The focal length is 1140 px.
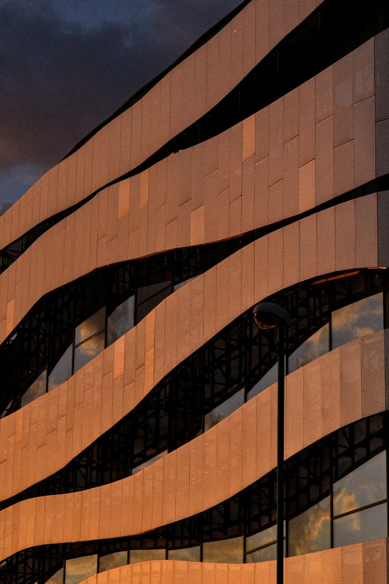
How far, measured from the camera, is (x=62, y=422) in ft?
138

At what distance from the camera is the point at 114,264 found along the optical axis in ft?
134

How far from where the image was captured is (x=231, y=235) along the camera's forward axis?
34815mm

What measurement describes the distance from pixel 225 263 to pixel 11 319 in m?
16.0

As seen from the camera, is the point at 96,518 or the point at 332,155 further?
the point at 96,518

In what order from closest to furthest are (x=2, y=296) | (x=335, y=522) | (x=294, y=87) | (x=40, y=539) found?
1. (x=335, y=522)
2. (x=294, y=87)
3. (x=40, y=539)
4. (x=2, y=296)

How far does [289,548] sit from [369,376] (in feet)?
18.6

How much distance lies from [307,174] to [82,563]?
1715cm

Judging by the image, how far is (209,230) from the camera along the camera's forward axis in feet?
118

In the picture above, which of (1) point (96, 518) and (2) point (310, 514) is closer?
(2) point (310, 514)

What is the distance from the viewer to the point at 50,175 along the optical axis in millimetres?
47009

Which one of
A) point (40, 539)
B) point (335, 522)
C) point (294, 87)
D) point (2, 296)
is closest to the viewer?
point (335, 522)

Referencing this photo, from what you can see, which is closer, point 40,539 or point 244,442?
point 244,442

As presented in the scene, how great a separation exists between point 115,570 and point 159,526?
9.46 feet

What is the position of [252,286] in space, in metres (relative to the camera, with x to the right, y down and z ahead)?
(1.69, -0.16, 33.16)

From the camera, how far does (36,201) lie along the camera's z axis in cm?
4787

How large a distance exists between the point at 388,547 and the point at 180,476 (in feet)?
30.9

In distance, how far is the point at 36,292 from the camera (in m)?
46.0

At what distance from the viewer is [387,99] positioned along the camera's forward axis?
98.5ft

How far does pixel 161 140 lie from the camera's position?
130 ft

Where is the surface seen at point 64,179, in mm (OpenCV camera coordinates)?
(-5225, -4515, 45771)

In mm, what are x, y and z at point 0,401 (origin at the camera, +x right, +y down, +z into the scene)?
(-8228, 4667, 48399)

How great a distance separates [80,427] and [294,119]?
14.3 meters
